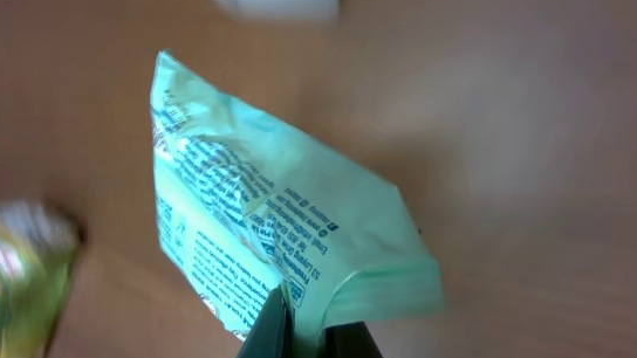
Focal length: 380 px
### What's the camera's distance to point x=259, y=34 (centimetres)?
26.1 centimetres

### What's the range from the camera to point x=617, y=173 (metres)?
0.205 metres

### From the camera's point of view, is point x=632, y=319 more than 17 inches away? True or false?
False

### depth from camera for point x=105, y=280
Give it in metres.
0.299 metres

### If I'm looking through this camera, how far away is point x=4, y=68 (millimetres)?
329 millimetres

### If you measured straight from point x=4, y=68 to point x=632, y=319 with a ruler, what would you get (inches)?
19.5 inches

